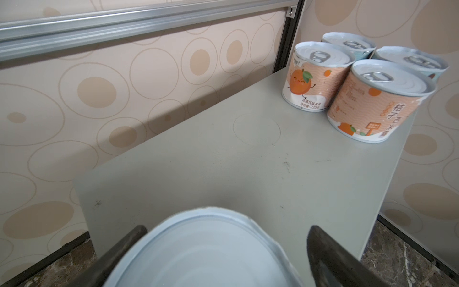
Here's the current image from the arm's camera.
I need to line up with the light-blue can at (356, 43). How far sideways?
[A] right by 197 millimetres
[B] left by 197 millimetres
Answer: A
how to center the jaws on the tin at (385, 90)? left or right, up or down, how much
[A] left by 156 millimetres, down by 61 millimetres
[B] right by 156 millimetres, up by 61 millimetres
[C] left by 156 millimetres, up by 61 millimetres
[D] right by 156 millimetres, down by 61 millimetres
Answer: B
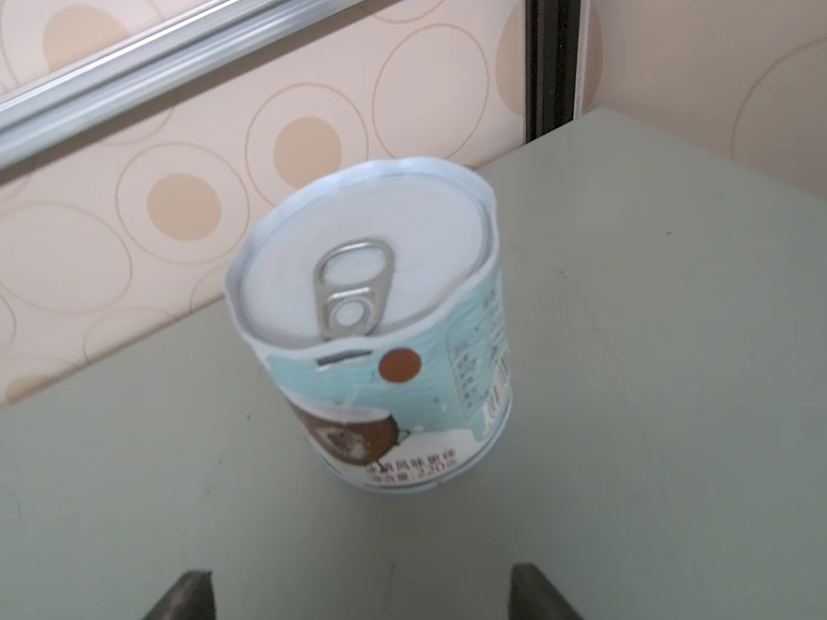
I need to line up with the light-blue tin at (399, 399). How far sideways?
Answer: Right by 10 millimetres.
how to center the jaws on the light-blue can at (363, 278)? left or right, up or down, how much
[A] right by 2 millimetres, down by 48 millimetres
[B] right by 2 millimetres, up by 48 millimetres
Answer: B
